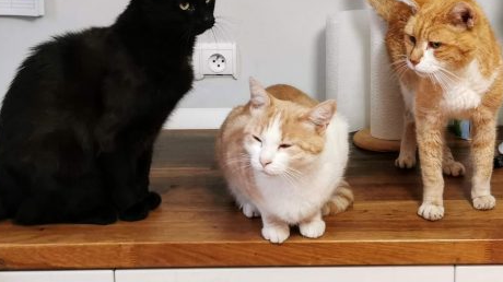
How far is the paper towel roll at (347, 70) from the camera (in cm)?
174.7
